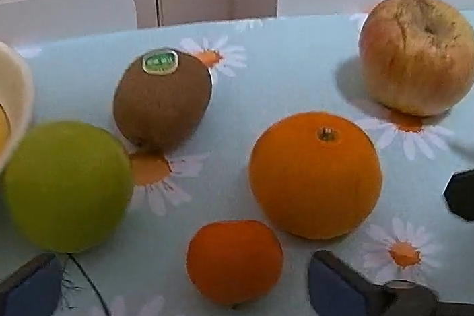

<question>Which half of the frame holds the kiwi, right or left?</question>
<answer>left</answer>
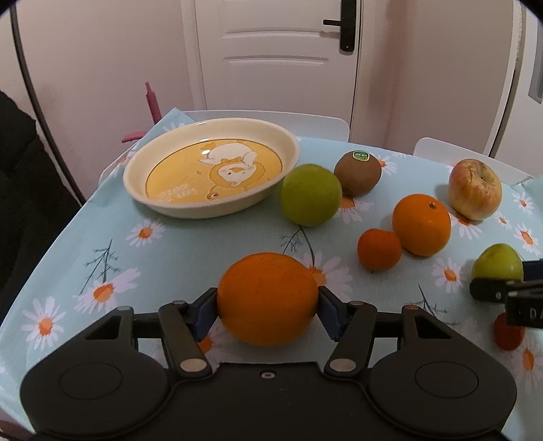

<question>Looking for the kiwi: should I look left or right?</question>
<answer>right</answer>
